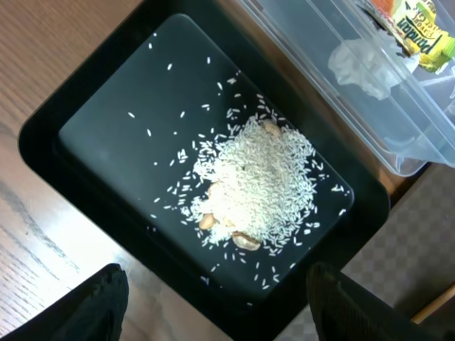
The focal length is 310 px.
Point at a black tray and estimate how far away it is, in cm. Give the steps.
Position in the image: (89, 148)
Opposite edges: (129, 251), (288, 86)
Size in the image = sqrt((288 - 129)^2 + (251 - 86)^2) = 229 px
True size: about 20.1 cm
Depth = focal length * true size / size in the image = 310 * 20.1 / 229 = 27.2 cm
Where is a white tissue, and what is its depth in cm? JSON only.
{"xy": [360, 67], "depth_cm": 23.6}
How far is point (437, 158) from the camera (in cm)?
24.4
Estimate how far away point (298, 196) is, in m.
0.299
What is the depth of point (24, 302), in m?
0.280
